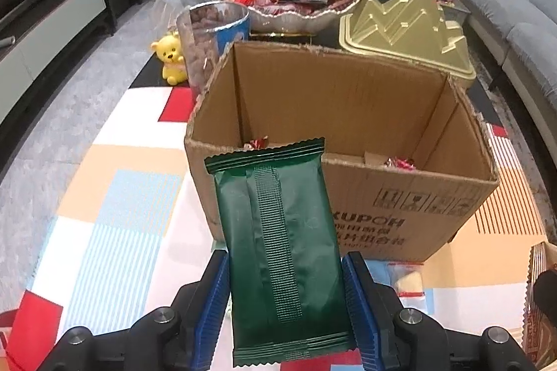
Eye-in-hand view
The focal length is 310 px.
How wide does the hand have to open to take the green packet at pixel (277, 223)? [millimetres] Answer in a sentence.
The real width of the green packet at pixel (277, 223) is roughly 43 mm.

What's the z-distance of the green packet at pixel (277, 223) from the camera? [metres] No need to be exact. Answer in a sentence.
The green packet at pixel (277, 223) appears at a camera distance of 0.12 m.

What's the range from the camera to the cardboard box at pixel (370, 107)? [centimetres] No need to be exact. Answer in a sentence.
The estimated depth of the cardboard box at pixel (370, 107) from the camera is 32 cm.

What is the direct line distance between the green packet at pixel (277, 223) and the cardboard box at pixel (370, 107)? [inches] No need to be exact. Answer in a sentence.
The 3D distance between the green packet at pixel (277, 223) and the cardboard box at pixel (370, 107) comes to 10 in.

